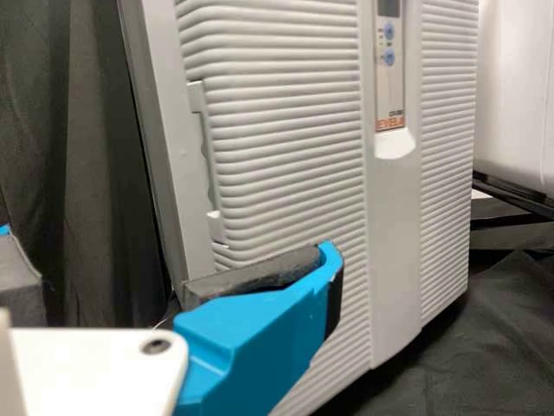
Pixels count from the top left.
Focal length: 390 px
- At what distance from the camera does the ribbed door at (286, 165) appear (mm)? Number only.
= 237
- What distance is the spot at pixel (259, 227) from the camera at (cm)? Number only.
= 24.1
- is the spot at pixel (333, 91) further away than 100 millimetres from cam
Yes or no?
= Yes
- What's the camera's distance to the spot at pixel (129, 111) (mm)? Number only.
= 903
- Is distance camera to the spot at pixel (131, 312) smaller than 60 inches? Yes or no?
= Yes
